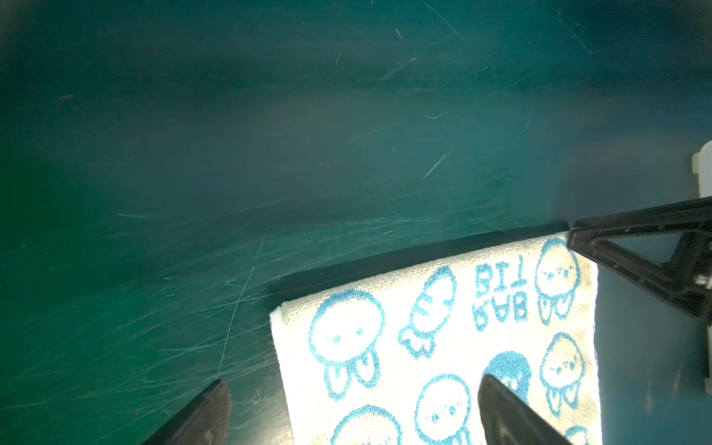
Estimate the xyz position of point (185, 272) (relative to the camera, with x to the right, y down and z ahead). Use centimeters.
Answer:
(-9.2, 2.1, 13.8)

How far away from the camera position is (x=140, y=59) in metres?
0.130

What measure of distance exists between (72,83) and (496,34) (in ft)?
0.888

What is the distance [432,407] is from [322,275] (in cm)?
12.3

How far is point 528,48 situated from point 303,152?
0.204m

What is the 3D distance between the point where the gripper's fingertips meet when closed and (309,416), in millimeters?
88

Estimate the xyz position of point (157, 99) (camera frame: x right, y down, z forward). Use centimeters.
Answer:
(-10.4, -6.6, 13.2)

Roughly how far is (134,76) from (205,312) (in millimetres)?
123

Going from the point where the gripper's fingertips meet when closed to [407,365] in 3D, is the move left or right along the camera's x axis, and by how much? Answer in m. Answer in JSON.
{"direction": "right", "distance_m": 0.039}

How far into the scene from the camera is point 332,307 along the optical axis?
0.515 ft

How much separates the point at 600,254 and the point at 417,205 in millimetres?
148

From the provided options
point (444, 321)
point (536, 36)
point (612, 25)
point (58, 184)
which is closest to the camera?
point (58, 184)

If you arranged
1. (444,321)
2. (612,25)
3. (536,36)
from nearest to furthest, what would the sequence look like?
1. (444,321)
2. (536,36)
3. (612,25)

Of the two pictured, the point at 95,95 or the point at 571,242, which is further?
the point at 571,242

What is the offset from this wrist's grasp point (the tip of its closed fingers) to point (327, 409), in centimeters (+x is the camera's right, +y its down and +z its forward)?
(-1.5, 5.5, 6.4)

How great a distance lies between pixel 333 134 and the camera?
0.523 ft

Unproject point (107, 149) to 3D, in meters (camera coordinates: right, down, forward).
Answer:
(-0.125, -0.039, 0.127)

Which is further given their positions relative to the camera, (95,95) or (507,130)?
(507,130)

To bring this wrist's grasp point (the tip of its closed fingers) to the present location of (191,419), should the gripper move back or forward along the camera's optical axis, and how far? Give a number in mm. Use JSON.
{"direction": "back", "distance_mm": 21}

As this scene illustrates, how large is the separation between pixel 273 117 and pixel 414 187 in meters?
0.101

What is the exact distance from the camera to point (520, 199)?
0.204 meters

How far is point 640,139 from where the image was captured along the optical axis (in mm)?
245

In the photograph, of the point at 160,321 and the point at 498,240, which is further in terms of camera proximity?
the point at 498,240

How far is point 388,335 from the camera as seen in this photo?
0.553 feet

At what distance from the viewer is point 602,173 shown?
9.06 inches

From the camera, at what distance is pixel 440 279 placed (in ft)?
0.586

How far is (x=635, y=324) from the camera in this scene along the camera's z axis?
0.250 meters
